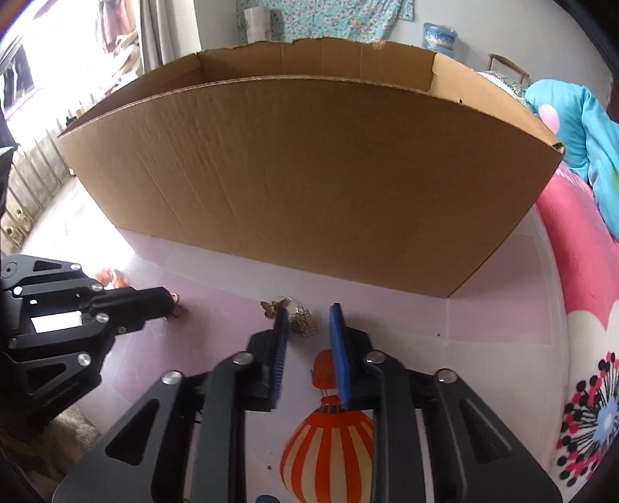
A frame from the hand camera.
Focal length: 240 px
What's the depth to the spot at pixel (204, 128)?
Approximately 7.0 cm.
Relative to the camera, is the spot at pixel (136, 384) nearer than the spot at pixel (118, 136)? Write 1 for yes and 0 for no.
0
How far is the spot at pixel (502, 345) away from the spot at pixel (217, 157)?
Around 19.1 cm, point to point.
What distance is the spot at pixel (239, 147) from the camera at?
7.5 cm or so.
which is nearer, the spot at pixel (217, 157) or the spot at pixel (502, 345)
The spot at pixel (217, 157) sits closer.
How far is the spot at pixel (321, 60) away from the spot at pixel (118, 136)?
approx 22.6 cm
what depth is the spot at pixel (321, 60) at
It's 19.7 cm away.
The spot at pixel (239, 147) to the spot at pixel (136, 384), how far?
Roughly 15.0 cm.
